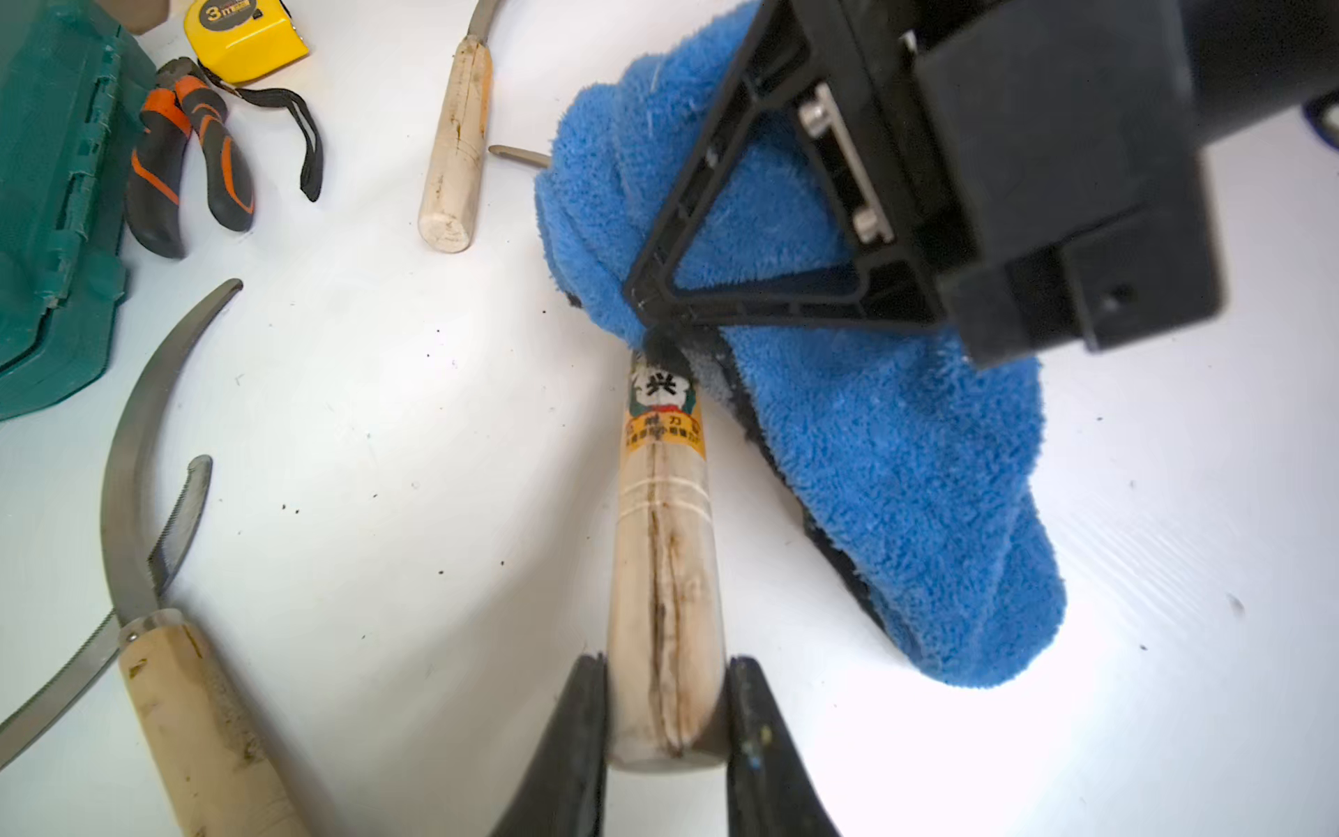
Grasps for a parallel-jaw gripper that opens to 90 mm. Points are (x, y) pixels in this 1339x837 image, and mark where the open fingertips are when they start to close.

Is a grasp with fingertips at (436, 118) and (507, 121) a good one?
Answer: Yes

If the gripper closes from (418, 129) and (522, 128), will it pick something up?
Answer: Yes

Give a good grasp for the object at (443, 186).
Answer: [[431, 134], [506, 128]]

